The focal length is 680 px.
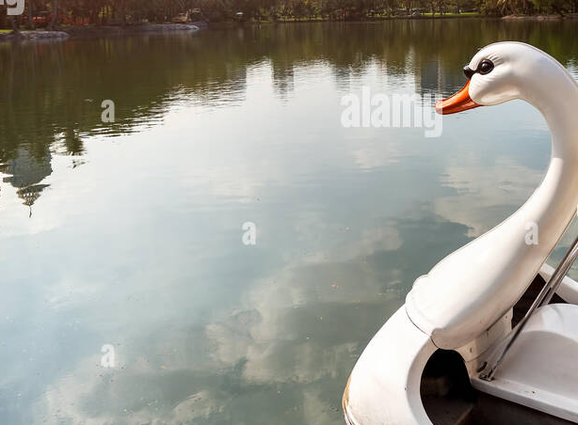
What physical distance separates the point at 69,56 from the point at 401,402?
40.9 meters

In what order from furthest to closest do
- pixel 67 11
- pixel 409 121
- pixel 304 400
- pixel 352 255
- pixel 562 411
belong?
pixel 67 11
pixel 409 121
pixel 352 255
pixel 304 400
pixel 562 411

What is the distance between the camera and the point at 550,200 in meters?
4.31

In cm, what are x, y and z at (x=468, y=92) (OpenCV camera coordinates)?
(133, -89, 483)

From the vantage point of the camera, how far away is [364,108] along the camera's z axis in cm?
1995

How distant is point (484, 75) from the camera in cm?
469

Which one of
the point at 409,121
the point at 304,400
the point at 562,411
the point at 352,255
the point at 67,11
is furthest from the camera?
the point at 67,11

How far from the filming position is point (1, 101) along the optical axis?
24.2m

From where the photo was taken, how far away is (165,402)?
6064mm

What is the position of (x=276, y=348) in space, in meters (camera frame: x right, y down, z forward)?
(-0.09, 1.30, 6.74)

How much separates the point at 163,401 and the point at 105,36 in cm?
6514

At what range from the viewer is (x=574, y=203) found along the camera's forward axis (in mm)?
4365

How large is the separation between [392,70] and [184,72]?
31.4 feet

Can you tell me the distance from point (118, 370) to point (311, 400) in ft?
6.26

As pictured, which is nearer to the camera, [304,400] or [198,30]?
[304,400]

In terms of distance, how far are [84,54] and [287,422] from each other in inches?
1634

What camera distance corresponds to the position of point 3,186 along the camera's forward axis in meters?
13.5

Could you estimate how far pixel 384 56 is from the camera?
3650cm

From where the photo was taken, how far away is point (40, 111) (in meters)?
21.8

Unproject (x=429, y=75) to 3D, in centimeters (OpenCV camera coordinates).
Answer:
(579, -562, 2696)

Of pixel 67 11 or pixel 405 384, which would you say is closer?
pixel 405 384

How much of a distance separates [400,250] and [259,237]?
205cm
